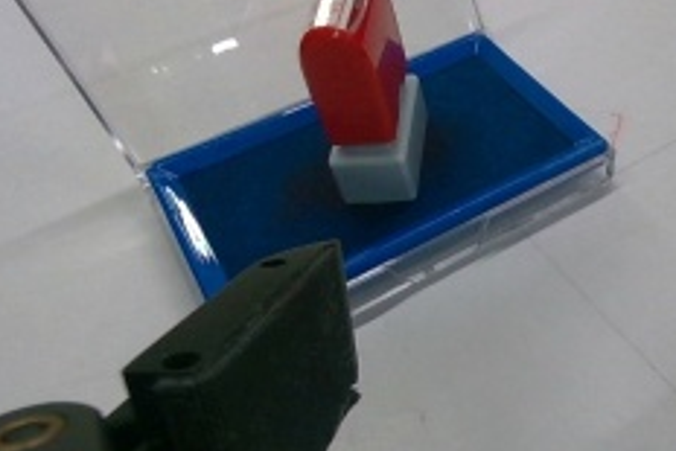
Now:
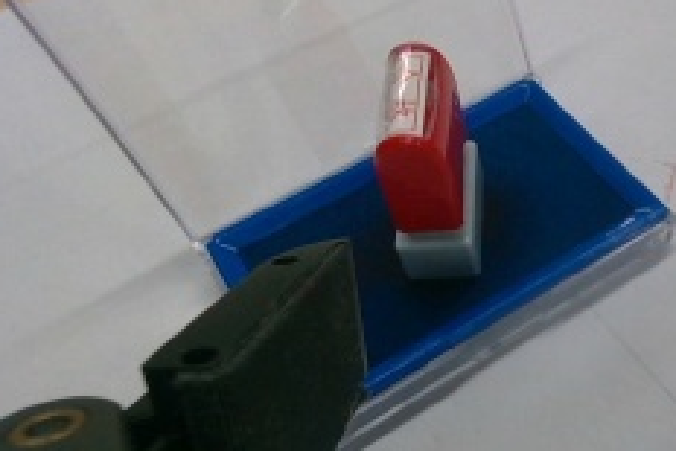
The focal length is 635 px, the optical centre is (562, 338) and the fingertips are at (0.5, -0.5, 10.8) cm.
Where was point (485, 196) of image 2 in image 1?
[426, 129]
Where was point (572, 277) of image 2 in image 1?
[509, 201]
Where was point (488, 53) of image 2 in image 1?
[444, 17]
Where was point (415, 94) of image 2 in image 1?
out of view
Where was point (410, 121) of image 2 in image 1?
[335, 18]
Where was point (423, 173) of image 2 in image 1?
[352, 75]
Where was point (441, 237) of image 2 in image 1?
[374, 152]
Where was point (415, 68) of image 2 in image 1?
out of view
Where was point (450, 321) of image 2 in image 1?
[380, 238]
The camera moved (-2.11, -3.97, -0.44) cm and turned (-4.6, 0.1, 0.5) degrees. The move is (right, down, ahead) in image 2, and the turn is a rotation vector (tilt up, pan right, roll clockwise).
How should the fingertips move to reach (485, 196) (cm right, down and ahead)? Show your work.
Match in image 1: (426, 129)
Lens distortion: small
With the camera's turn undone = (426, 129) rotated by (4.6, -0.1, -0.5) degrees = (419, 72)
Disparity in y = 72 - 196 = -124 px
Pixels from centre = 72 - 338 = -266 px
Depth = (focal length * move down - pixels from centre * move ahead) / disparity = (635 * (-3.97) - (-266) * (-0.44)) / (-124) = (-2520.95 - 117.04) / (-124) = -2637.99 / (-124) = 21.3 cm
Right of the camera = (x - centre x) * depth / focal length = (485 - 562) * 21.3 / 635 = -2.6 cm
Down from the camera = (y - centre y) * depth / focal length = (196 - 338) * 21.3 / 635 = -4.8 cm
Offset = (right, down, depth) - fingertips = (-2.6, -4.8, 21.3) - (0.5, -0.5, 10.8) = (-3.1, -4.3, 10.5) cm
Is that point where the fingertips would close? no
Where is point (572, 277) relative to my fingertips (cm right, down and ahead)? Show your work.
Match in image 1: (509, 201)
Lens distortion: small
With the camera's turn undone = (509, 201) rotated by (4.6, -0.1, -0.5) degrees = (505, 147)
Disparity in y = 147 - 277 = -130 px
Pixels from centre = 147 - 338 = -191 px
Depth = (focal length * move down - pixels from centre * move ahead) / disparity = (635 * (-3.97) - (-191) * (-0.44)) / (-130) = (-2520.95 - 84.04) / (-130) = -2604.99 / (-130) = 20.0 cm
Right of the camera = (x - centre x) * depth / focal length = (572 - 562) * 20.0 / 635 = 0.3 cm
Down from the camera = (y - centre y) * depth / focal length = (277 - 338) * 20.0 / 635 = -1.9 cm
Offset = (right, down, depth) - fingertips = (0.3, -1.9, 20.0) - (0.5, -0.5, 10.8) = (-0.2, -1.4, 9.2) cm
Is that point where the fingertips would close? no
